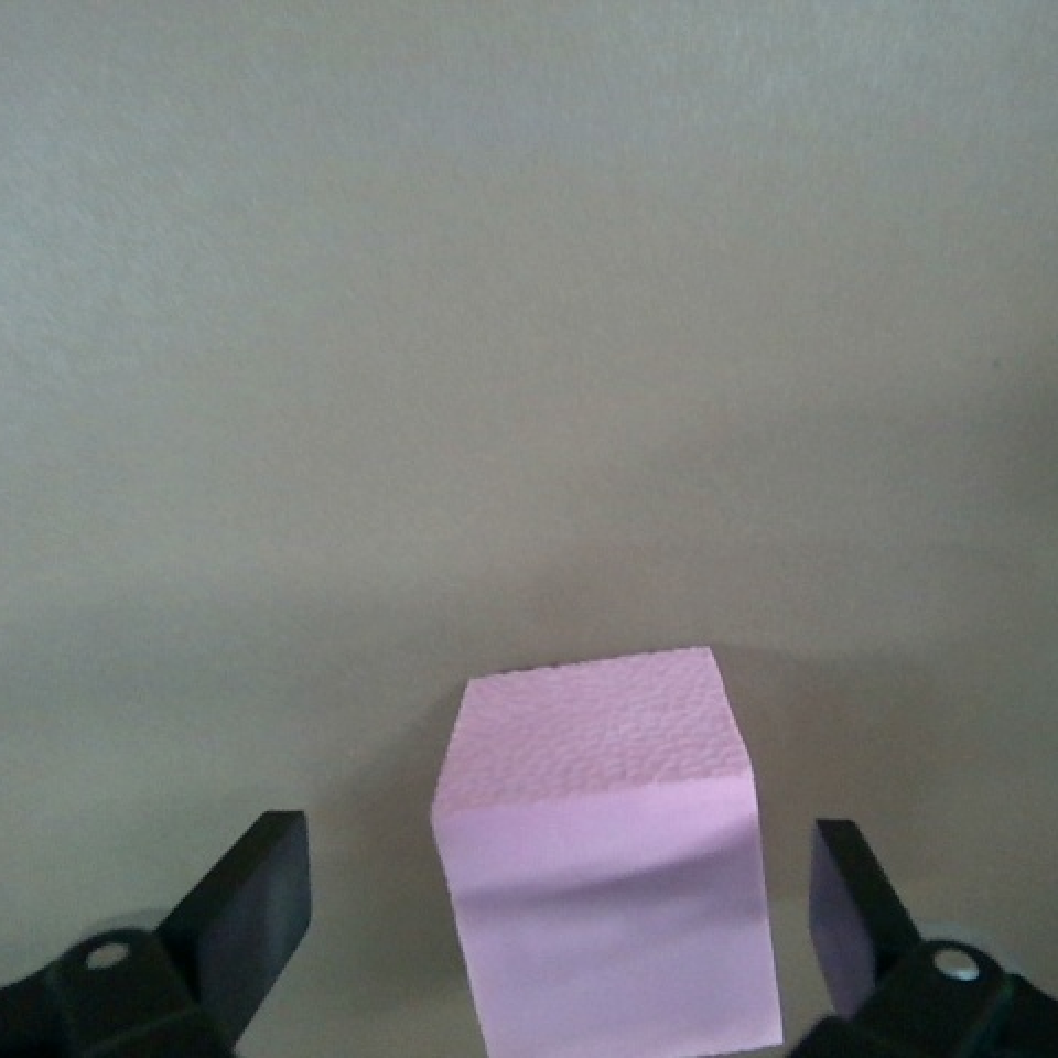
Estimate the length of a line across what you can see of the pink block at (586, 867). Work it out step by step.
Real size ≈ 5.7 cm
Edges: (451, 886), (758, 843)
Apparent size = √((758 - 451)² + (886 - 843)²) = 310 px
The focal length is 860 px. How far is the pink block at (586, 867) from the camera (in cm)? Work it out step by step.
Distance = focal length × real size / apparent size = 860 × 5.7 / 310 = 15.8 cm
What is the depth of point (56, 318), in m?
0.191
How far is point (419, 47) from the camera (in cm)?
18.1
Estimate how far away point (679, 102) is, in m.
0.186
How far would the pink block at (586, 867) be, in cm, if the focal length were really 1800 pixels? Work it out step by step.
Distance = focal length × real size / apparent size = 1800 × 5.7 / 310 = 33.1 cm
